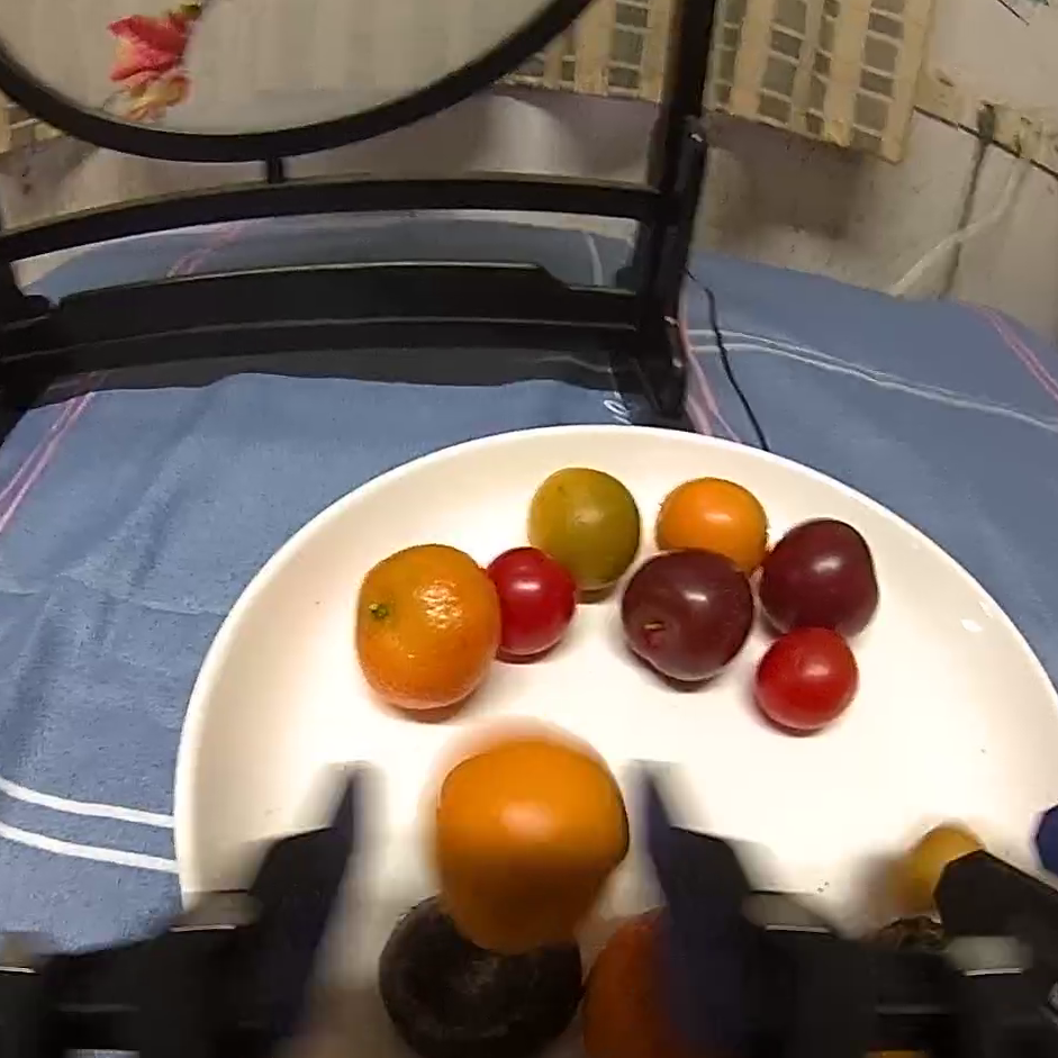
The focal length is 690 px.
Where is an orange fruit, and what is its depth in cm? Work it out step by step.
Pixel: (430, 614)
Opposite edges: (427, 544), (427, 708)
Size in the image = 708 - 544 = 164 px
Physical size ≈ 4.2 cm
Distance from the camera = focal length × physical size / size in the image = 690 × 4.2 / 164 = 17.7 cm
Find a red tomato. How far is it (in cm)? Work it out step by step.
Pixel: (536, 588)
Opposite edges: (527, 546), (541, 653)
Size in the image = √((541 - 527)² + (653 - 546)²) = 108 px
Physical size ≈ 3.1 cm
Distance from the camera = focal length × physical size / size in the image = 690 × 3.1 / 108 = 19.8 cm
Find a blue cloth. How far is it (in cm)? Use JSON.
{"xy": [68, 842], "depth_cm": 15.9}
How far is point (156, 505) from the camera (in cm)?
24.9
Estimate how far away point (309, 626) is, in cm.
19.2
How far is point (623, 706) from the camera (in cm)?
20.0
